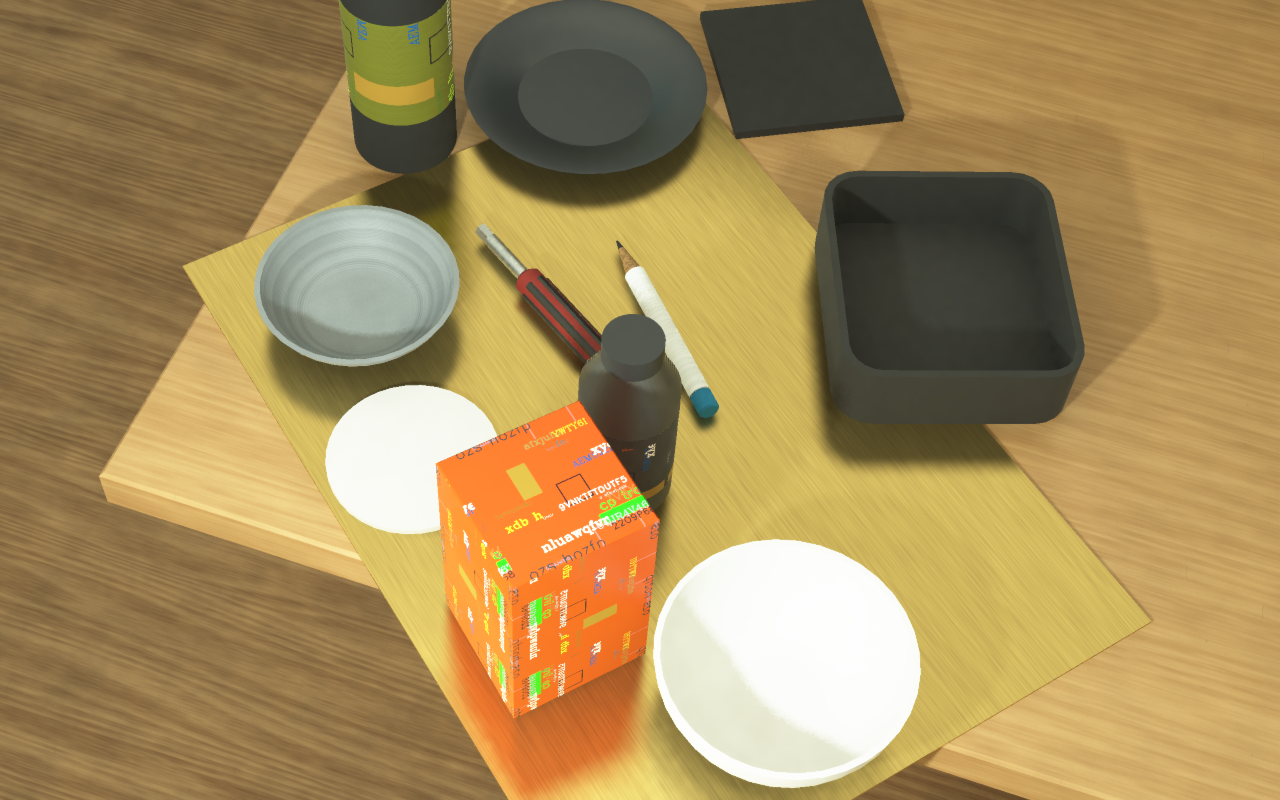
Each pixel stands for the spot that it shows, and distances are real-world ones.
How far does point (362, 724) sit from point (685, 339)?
660 millimetres

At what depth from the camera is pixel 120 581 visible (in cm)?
160.9

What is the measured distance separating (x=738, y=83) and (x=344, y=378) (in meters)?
0.312

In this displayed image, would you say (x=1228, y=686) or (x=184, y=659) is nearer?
(x=1228, y=686)

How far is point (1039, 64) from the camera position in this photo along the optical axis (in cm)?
115.4

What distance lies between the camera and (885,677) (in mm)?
875

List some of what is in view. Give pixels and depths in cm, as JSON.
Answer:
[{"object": "bottle", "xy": [635, 401], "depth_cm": 87.3}, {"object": "screwdriver", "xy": [547, 300], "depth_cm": 100.4}]

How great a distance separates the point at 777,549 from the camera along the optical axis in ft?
2.905

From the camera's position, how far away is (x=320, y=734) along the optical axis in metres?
1.535

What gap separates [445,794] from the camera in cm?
151.0

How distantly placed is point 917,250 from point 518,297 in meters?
0.228

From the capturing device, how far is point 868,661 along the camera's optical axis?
886 mm

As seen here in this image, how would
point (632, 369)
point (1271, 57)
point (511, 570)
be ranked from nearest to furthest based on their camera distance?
point (511, 570)
point (632, 369)
point (1271, 57)

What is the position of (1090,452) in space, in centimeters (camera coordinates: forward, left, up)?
(98.6, -23.9, -2.8)

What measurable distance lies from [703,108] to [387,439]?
288 millimetres

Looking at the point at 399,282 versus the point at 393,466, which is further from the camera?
the point at 399,282

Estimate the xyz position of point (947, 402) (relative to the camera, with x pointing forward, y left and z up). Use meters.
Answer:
(0.973, -0.161, -0.001)

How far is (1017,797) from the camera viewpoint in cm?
153.3
